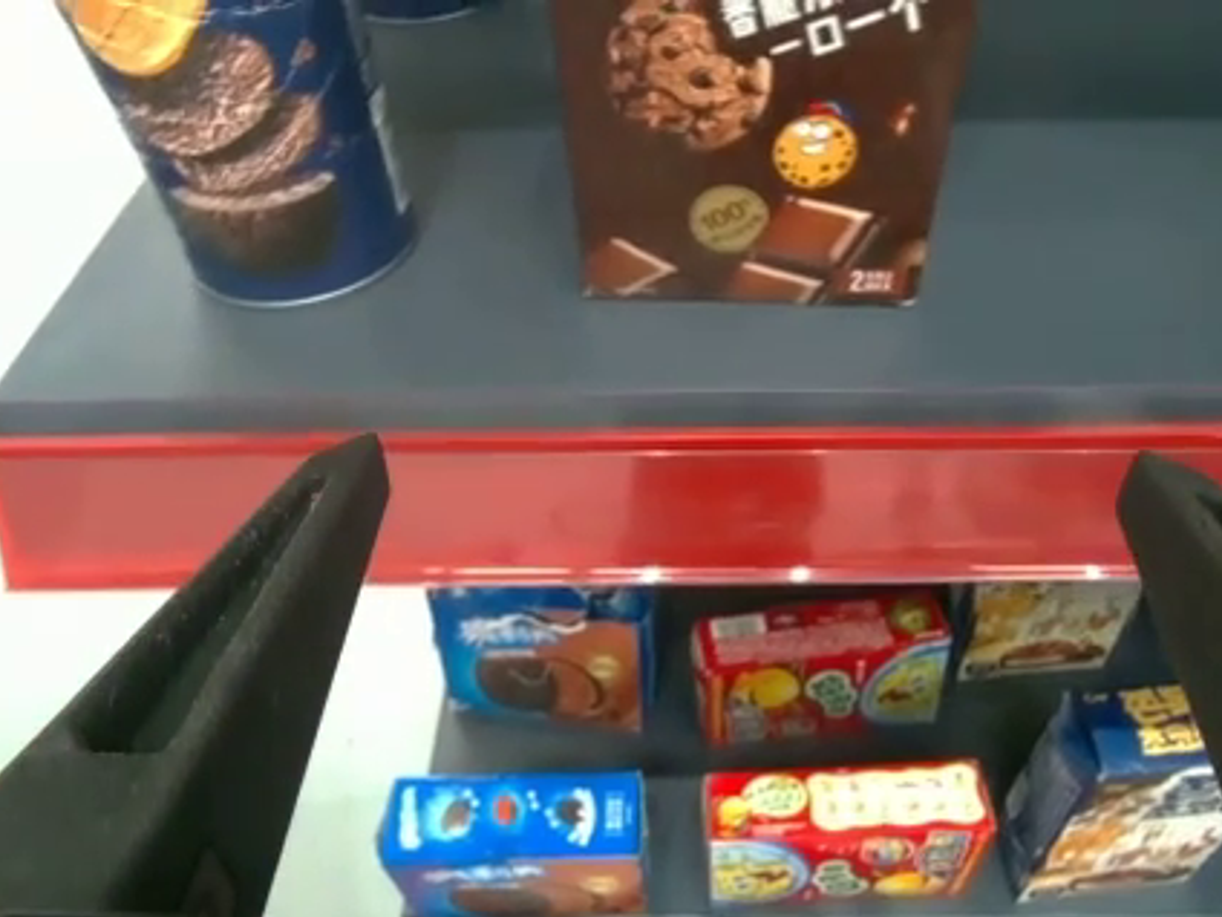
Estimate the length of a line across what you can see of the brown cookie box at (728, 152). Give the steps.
True span ≈ 8.3 cm
Opposite edges: (569, 152), (946, 152)
Span in pixels = 946 − 569 = 377 px
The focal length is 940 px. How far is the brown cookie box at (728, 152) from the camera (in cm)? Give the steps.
Distance = focal length × true span ÷ span in pixels = 940 × 8.3 ÷ 377 = 20.7 cm
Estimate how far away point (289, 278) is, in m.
0.241
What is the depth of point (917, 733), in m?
0.572
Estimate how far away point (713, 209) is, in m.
0.219
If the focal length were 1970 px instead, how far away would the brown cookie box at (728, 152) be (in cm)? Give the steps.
Distance = focal length × true span ÷ span in pixels = 1970 × 8.3 ÷ 377 = 43.4 cm
